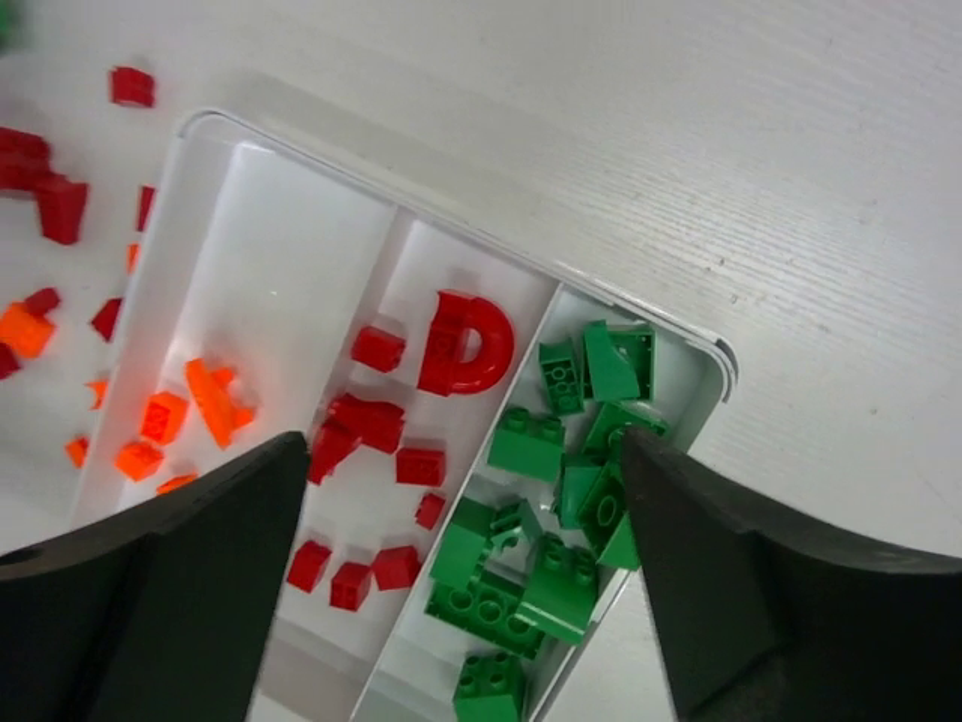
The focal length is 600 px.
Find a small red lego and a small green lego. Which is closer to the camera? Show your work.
Small red lego: pixel (396, 564), depth ≈ 30.9 cm
Small green lego: pixel (529, 442), depth ≈ 26.6 cm
Comparison: 26.6 < 30.9
Closer to the camera: small green lego
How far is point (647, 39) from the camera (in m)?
0.267
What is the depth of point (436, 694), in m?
0.336
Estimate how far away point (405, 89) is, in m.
0.287
